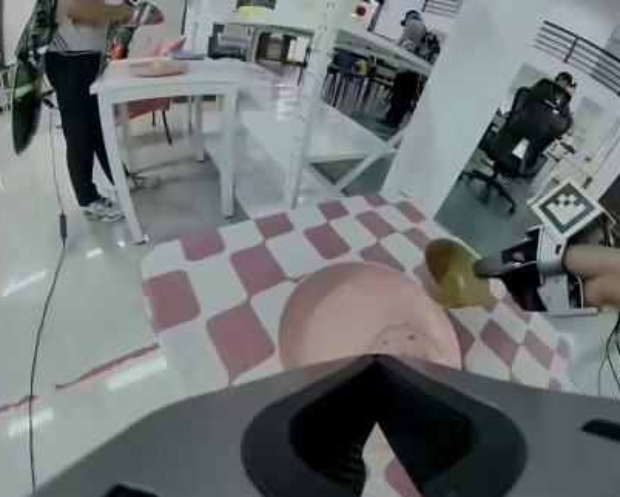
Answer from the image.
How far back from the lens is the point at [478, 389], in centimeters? 5.5 centimeters
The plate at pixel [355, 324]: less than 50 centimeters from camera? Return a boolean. true
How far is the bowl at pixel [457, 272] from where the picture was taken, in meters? 0.306 meters
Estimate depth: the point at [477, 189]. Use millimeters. 1927 millimeters
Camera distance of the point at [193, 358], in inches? 10.2 inches
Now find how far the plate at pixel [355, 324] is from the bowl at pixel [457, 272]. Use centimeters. 17.6 centimeters
